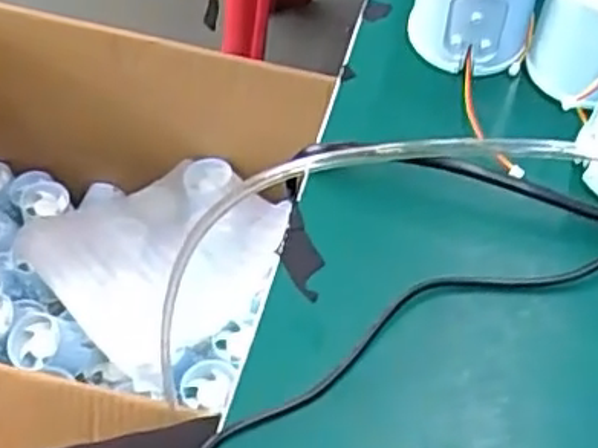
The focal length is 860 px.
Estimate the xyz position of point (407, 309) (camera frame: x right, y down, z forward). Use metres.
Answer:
(0.040, 0.032, 0.317)

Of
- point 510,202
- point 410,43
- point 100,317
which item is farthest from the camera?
point 100,317

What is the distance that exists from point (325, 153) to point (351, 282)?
0.183ft

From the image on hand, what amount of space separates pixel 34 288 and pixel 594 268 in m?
0.65

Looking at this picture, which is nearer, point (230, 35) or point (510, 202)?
point (510, 202)

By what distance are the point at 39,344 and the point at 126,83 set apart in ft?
0.93

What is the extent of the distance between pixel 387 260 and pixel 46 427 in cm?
40.3

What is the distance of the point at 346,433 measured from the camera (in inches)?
11.47

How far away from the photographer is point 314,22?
58.26 inches

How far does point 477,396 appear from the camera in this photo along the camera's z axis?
30.0 cm

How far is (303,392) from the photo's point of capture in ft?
0.97

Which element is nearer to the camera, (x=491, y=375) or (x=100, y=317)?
(x=491, y=375)

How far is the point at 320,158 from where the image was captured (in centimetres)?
34.9

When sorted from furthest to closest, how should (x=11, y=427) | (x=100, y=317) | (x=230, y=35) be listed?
(x=230, y=35), (x=100, y=317), (x=11, y=427)

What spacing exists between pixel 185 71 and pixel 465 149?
569 mm

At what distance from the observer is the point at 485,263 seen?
12.85 inches

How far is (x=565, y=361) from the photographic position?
0.31 metres

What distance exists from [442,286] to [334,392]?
2.34 inches

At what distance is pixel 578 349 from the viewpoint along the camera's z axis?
31.1cm

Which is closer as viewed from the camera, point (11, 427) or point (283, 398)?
point (283, 398)

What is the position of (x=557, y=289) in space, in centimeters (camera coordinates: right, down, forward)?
(9.9, 2.5, 32.4)

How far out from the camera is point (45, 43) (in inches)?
34.38

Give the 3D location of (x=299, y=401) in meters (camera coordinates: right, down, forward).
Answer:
(0.000, 0.061, 0.295)
